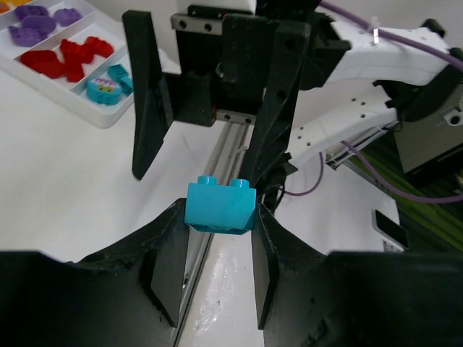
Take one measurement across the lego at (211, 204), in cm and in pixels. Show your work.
Actual size ≈ 3.2 cm
Endpoints: (186, 202), (254, 208)
Size in the image = √((254 - 186)² + (208 - 202)²) = 68 px
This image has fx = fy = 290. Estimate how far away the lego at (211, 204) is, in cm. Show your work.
Distance from the camera = focal length × actual size / size in the image = 290 × 3.2 / 68 = 13.6 cm
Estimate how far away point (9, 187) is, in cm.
41.2
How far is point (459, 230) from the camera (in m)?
3.383
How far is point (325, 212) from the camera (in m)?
0.762
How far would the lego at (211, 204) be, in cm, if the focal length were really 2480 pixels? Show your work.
Distance from the camera = focal length × actual size / size in the image = 2480 × 3.2 / 68 = 116.7 cm
